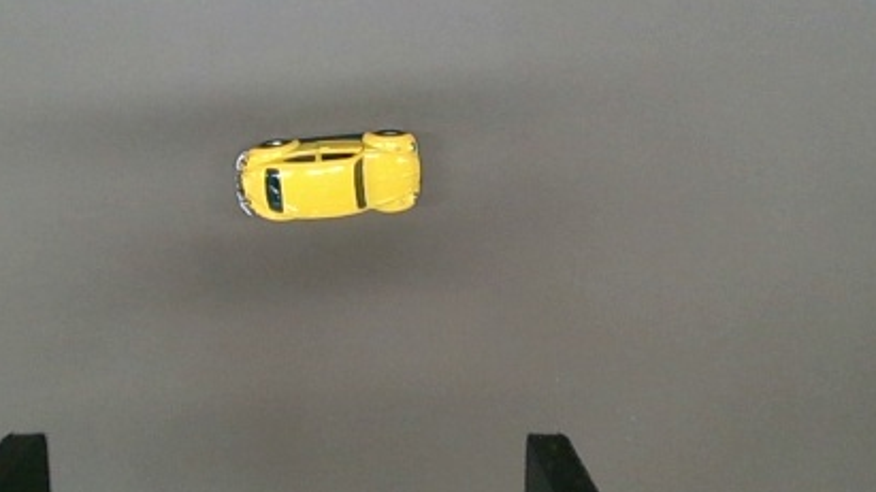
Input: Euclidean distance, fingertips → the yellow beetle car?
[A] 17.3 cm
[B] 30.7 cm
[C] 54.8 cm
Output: [B] 30.7 cm
